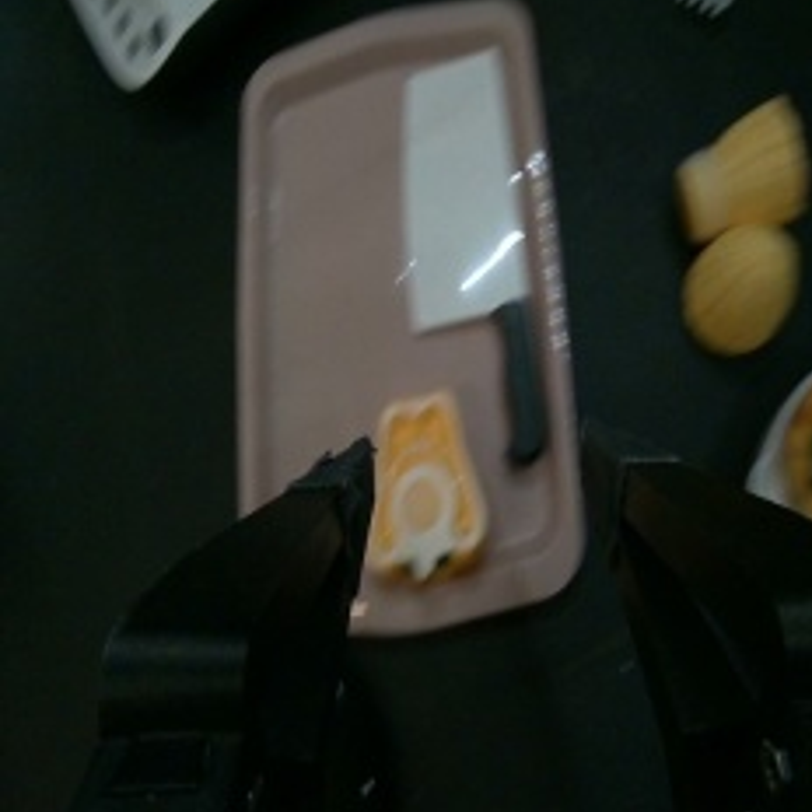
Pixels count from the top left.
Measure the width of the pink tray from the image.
161 mm wide.
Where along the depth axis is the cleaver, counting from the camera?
Its depth is about 273 mm.
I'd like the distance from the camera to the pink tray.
About 283 mm from the camera.
